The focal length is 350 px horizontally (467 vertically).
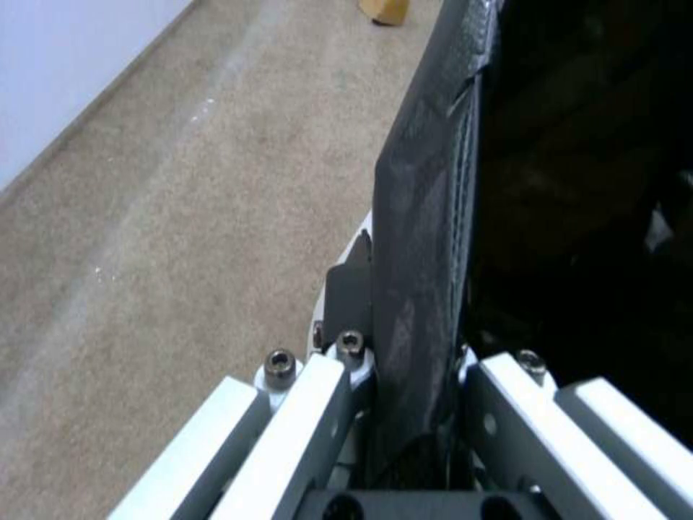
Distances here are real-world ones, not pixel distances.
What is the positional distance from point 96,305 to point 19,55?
28.3 centimetres

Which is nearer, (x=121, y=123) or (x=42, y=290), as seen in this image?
(x=42, y=290)

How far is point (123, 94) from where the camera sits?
63.7 centimetres

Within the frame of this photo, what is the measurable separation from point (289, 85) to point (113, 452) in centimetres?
57.2

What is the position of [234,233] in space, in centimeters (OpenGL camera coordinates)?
(-15.7, 2.6, -49.3)

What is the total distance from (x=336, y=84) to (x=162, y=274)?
0.472 metres

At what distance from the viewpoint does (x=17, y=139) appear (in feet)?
1.539

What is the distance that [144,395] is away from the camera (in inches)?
14.29

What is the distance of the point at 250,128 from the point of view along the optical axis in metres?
0.627

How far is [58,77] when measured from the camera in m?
0.517

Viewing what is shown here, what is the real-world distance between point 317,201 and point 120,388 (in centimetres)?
31.3

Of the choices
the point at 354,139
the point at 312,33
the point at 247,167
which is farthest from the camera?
the point at 312,33

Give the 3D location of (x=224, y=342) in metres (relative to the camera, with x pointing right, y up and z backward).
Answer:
(-0.140, -0.074, -0.405)

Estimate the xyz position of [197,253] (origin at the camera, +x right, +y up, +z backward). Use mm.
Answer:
(-199, 5, -467)

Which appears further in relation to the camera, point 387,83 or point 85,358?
point 387,83

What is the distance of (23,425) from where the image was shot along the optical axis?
336mm

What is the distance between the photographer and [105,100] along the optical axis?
61.5cm

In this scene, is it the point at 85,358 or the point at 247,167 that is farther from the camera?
the point at 247,167

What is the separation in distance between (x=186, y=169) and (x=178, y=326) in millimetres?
225

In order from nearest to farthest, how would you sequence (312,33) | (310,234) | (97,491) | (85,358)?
(97,491), (85,358), (310,234), (312,33)

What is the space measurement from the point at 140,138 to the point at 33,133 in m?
0.134

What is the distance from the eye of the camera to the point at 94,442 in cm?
33.5

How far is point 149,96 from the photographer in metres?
0.644
